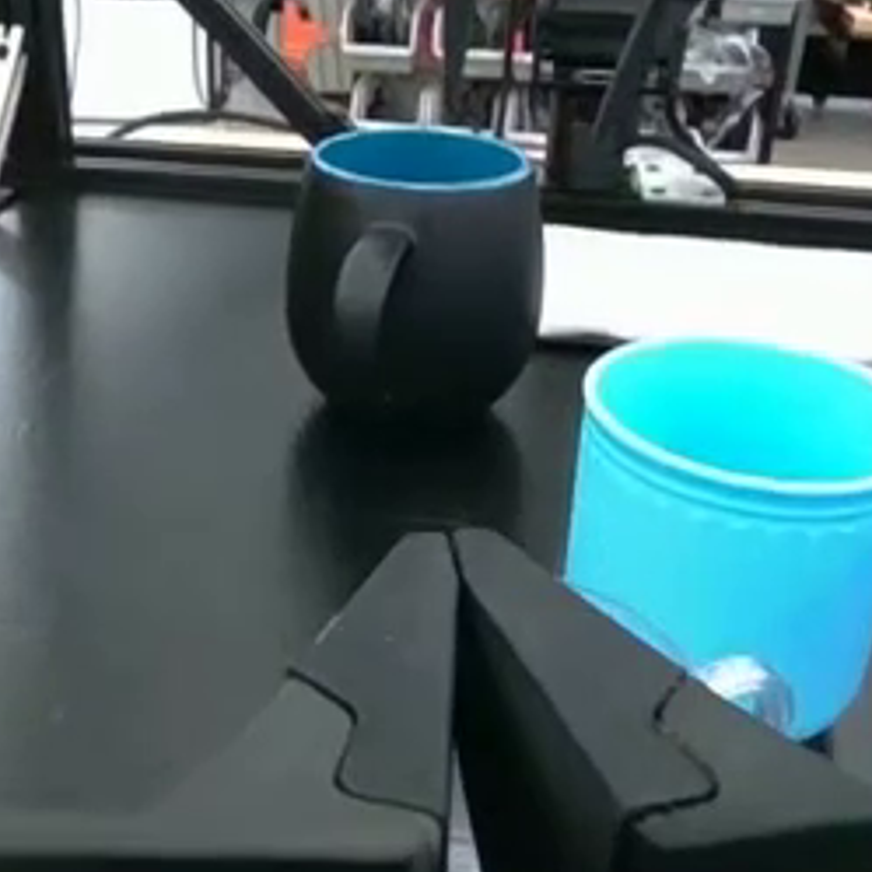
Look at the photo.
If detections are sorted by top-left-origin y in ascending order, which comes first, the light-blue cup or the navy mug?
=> The navy mug.
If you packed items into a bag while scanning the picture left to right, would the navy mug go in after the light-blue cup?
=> No.
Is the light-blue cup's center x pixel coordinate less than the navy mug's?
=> No.
